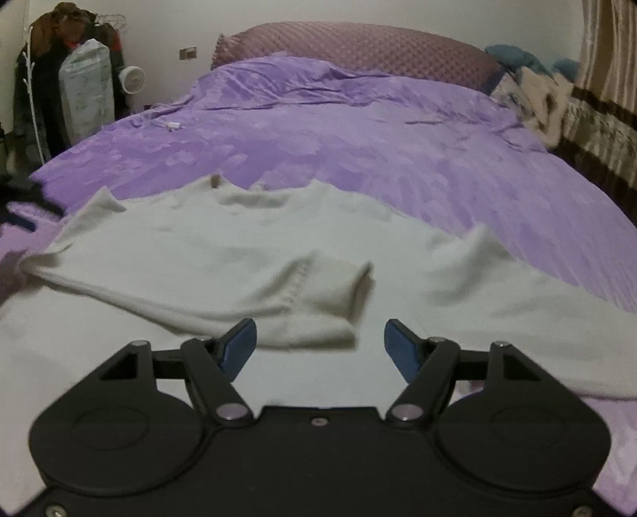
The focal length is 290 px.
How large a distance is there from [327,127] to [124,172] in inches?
21.97

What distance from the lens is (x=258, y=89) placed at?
3.855 ft

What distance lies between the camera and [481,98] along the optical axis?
115.3cm

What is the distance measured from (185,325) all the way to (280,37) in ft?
6.261

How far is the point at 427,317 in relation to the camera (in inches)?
9.55

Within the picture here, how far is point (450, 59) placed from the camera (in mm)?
1346

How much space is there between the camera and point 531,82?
3.952 ft

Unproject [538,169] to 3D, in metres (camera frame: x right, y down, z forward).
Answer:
(0.663, -0.274, 0.693)

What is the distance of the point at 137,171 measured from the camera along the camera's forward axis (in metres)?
0.518

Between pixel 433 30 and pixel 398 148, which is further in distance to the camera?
pixel 433 30

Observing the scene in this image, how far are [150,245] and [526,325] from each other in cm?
41.0

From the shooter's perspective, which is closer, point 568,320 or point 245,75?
point 568,320

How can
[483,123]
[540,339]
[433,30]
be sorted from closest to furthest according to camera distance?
[540,339]
[483,123]
[433,30]

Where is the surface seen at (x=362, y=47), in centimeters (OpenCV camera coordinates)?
(25.2, -124.3, 140.9)

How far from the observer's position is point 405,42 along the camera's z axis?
1.375m

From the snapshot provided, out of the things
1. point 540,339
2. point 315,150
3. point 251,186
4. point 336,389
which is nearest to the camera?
point 336,389

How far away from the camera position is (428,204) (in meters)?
0.416

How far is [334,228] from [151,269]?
0.206 meters

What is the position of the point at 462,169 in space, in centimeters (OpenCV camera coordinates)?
(31.0, -19.5, 57.1)

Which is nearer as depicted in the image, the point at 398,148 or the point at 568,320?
the point at 568,320

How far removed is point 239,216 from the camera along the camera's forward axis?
35.6cm

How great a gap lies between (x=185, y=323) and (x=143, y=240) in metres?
0.155

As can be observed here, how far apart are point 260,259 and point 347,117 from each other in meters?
0.812
